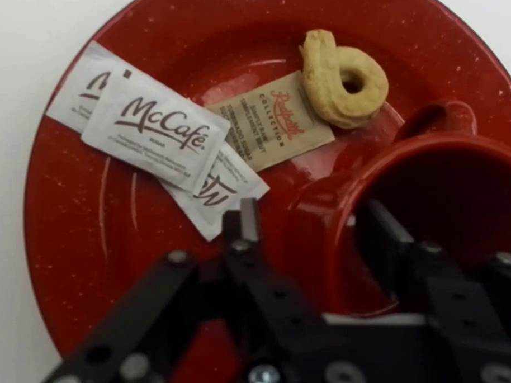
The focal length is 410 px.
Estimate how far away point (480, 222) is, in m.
0.169
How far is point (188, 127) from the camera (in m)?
0.217
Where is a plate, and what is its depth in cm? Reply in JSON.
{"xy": [66, 203], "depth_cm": 20.5}
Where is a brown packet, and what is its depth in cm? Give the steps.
Location: (274, 120)
Endpoints: (227, 141), (310, 106)
Size in pixels = sqrt((310 - 227)^2 + (141 - 106)^2) = 90 px
Real size ≈ 5.0 cm
Depth = focal length * real size / size in pixels = 410 * 5.0 / 90 = 22.8 cm
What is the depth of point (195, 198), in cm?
22.2
